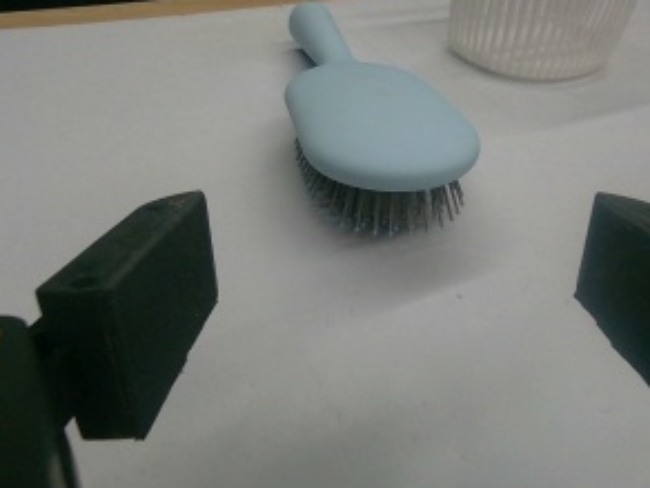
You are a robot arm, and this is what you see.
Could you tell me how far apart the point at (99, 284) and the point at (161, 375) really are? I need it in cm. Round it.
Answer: 2
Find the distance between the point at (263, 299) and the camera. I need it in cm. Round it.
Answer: 17
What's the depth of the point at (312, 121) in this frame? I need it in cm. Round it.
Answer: 19
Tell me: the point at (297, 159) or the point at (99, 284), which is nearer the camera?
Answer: point at (99, 284)
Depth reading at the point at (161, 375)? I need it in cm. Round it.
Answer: 8
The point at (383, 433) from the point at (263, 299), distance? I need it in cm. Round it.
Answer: 6
